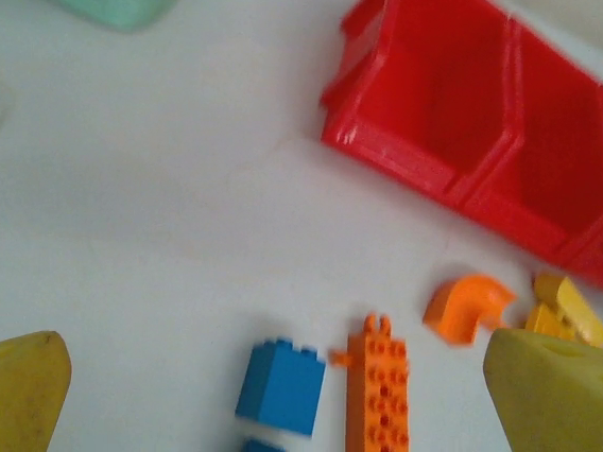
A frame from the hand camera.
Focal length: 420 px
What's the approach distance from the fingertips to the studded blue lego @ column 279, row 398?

7.6 cm

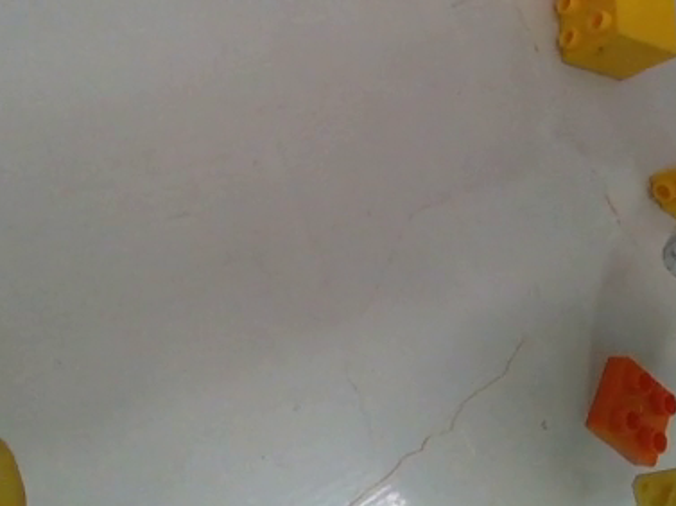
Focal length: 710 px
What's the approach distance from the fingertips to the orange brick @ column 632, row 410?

14.0 cm

